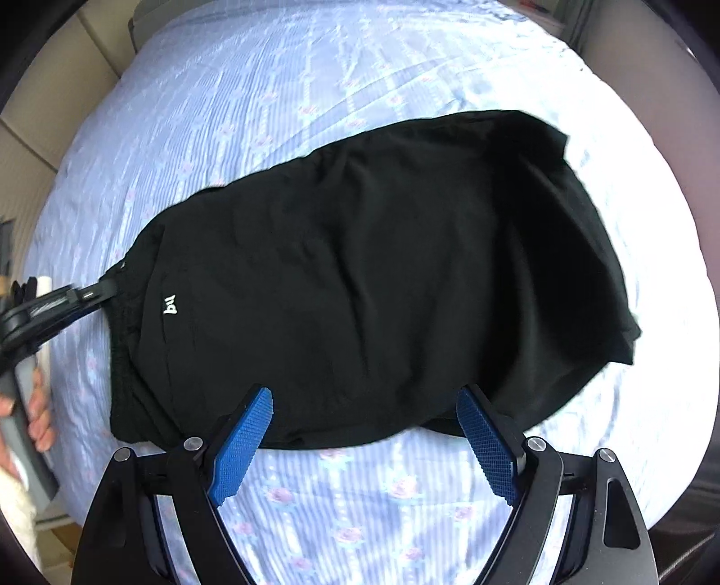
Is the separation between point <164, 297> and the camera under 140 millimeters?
No.
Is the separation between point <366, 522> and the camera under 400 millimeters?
Yes.
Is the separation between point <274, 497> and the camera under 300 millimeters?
Yes.
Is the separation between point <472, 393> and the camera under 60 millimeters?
No.
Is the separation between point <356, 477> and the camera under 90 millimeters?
No.
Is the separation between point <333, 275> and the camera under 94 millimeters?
No.
